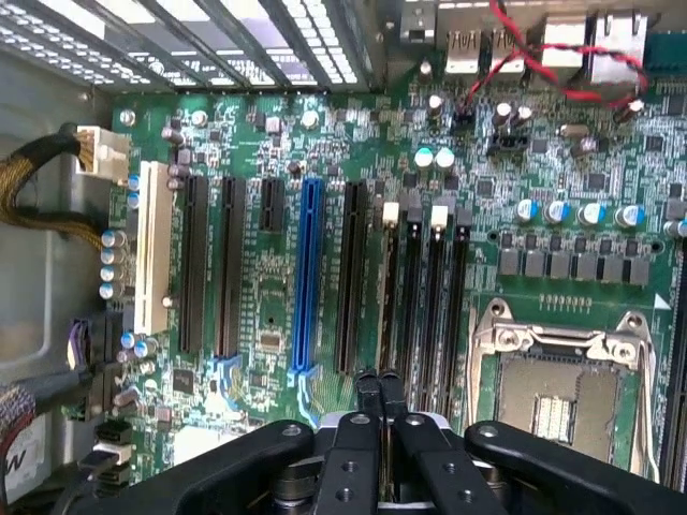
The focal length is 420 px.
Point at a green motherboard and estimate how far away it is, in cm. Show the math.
Position in the image: (540, 273)
Edges: (169, 278), (679, 271)
Size in pixels = √((679 - 169)² + (278 - 271)²) = 510 px
True size ≈ 23.6 cm
Depth = focal length × true size / size in pixels = 420 × 23.6 / 510 = 19.4 cm
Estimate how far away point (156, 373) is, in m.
0.226
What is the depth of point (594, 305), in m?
0.182
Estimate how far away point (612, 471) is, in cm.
8.3
